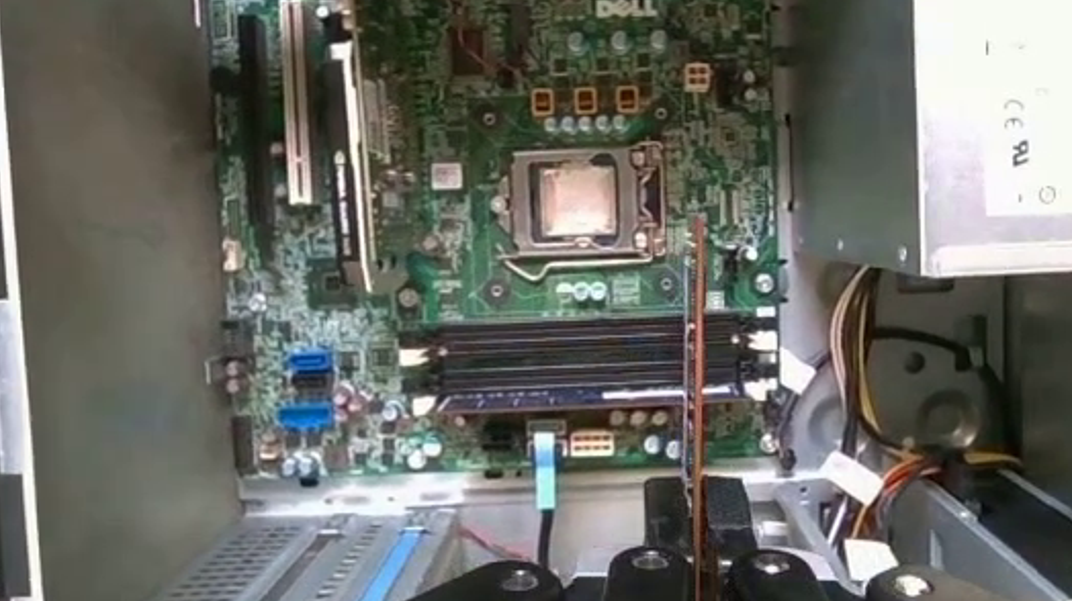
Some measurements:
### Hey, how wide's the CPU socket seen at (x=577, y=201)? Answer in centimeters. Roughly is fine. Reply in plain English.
The CPU socket seen at (x=577, y=201) is approximately 5 cm in width.

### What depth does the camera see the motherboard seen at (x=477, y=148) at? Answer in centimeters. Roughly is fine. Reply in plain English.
In this image, the depth of the motherboard seen at (x=477, y=148) is roughly 36 cm.

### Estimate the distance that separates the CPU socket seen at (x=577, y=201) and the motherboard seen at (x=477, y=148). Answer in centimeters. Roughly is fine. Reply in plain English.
The real-world distance between the CPU socket seen at (x=577, y=201) and the motherboard seen at (x=477, y=148) is approximately 5 cm.

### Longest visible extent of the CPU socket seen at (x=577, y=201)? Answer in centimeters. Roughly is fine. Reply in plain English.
The length of the CPU socket seen at (x=577, y=201) is about 7 cm.

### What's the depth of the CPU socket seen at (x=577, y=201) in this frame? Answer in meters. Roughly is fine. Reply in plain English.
In this image, the depth of the CPU socket seen at (x=577, y=201) is roughly 0.35 m.

